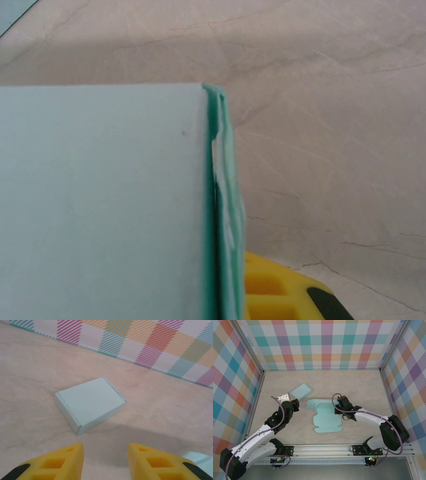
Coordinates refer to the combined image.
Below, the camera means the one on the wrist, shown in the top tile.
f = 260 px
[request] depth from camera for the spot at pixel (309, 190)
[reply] 15 centimetres
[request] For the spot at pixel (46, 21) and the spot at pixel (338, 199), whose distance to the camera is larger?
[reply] the spot at pixel (46, 21)
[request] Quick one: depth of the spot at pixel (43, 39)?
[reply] 23 centimetres
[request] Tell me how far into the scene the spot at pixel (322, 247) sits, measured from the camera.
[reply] 14 centimetres
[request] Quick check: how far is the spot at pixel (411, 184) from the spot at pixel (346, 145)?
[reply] 4 centimetres
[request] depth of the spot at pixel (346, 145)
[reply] 15 centimetres
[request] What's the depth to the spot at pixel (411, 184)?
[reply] 13 centimetres
